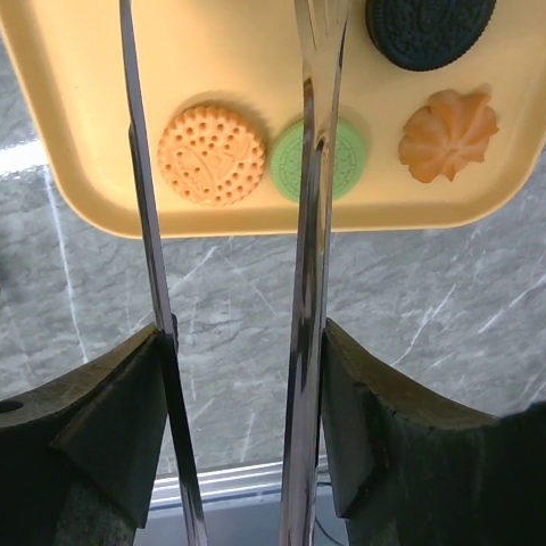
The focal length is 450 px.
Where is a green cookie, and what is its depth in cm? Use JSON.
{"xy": [286, 162], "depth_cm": 20.4}
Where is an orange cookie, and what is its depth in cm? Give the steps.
Position in the image: (209, 148)
Edge pixels: (158, 156), (264, 156)
Size in the image = 264 - 158 = 106 px
True size: about 4.7 cm
Depth = focal length * true size / size in the image = 450 * 4.7 / 106 = 20.0 cm
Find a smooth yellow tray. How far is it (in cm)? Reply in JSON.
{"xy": [226, 51], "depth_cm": 17.8}
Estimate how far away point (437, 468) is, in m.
0.049
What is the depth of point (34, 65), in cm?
17.4
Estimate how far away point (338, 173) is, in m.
0.209
